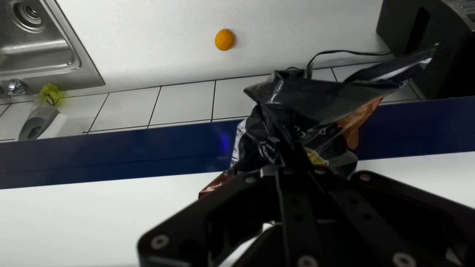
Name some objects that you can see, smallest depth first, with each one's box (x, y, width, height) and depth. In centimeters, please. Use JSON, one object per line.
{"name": "black toaster", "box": [376, 0, 99, 99], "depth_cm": 67.4}
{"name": "orange fruit", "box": [214, 29, 21, 22], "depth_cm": 83.2}
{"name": "stainless steel sink", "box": [0, 0, 105, 94], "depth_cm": 94.2}

